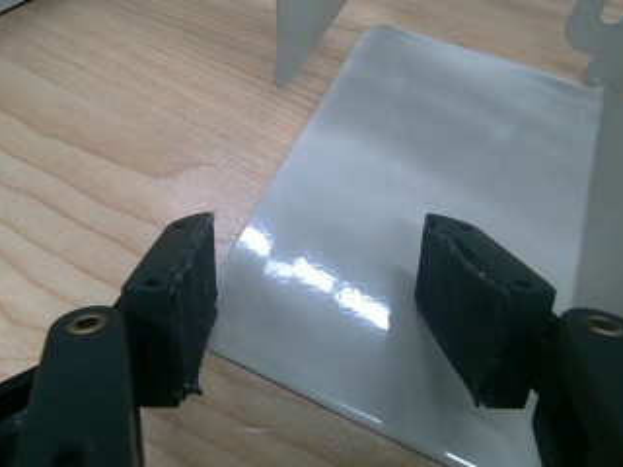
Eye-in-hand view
Estimate the distance from the camera to point (117,242).
A: 114 mm
B: 82 mm
A: 114 mm
Estimate the distance from the camera to point (596,306).
A: 55 mm
B: 15 mm
C: 28 mm
D: 107 mm
D: 107 mm
Estimate the distance from the camera to point (530,288).
A: 68 mm
B: 109 mm
A: 68 mm
Estimate the distance from the camera to point (335,215).
A: 258 mm
B: 1132 mm
C: 541 mm
D: 123 mm
D: 123 mm
Estimate the distance from the camera to point (174,123).
A: 601 mm
B: 287 mm
C: 137 mm
D: 65 mm
C: 137 mm
